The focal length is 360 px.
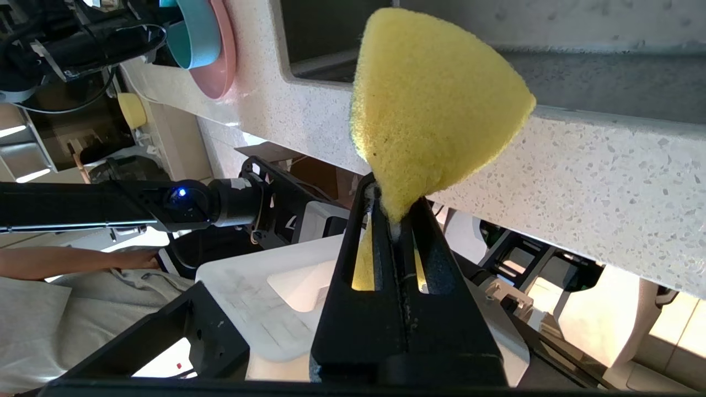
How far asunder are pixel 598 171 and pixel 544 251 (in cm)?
73.1

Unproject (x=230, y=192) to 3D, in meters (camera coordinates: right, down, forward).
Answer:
(-0.214, -0.012, 0.616)

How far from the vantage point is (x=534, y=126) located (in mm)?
253

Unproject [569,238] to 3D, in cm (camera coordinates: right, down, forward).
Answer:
(16.0, 2.9, 26.4)

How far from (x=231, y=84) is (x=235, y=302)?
1.207 feet

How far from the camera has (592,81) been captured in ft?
0.964

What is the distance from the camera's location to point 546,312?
1096 mm

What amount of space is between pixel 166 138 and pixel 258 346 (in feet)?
3.705

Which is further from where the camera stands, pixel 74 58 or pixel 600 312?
pixel 600 312

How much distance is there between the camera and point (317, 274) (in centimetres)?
40.2

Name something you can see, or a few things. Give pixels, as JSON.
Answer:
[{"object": "yellow-and-green sponge", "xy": [430, 99]}]

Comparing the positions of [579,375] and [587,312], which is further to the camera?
[587,312]

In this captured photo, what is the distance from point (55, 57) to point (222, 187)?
27.5 cm

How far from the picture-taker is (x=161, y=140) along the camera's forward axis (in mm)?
1188

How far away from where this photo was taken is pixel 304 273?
38.5cm

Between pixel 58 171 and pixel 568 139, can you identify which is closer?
pixel 568 139

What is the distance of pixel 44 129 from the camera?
1.123 m

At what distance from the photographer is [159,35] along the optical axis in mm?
522
